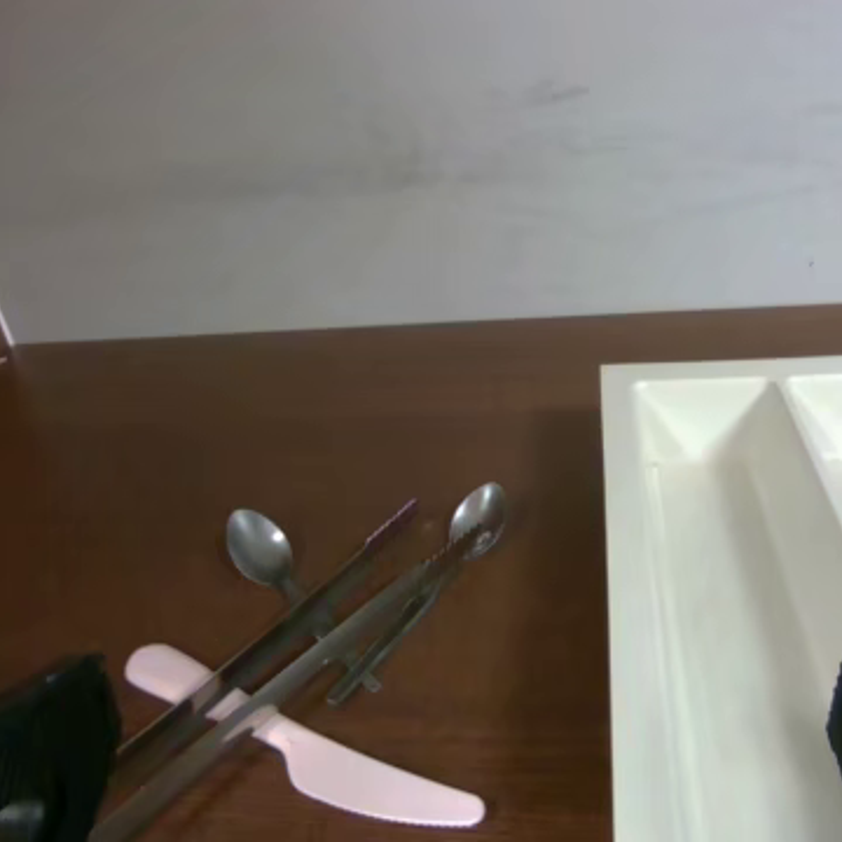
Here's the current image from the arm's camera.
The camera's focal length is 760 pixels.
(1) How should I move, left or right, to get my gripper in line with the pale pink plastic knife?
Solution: left
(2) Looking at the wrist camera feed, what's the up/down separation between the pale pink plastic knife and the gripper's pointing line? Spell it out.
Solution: sixteen centimetres down
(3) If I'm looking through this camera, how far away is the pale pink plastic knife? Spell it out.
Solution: twenty-seven centimetres
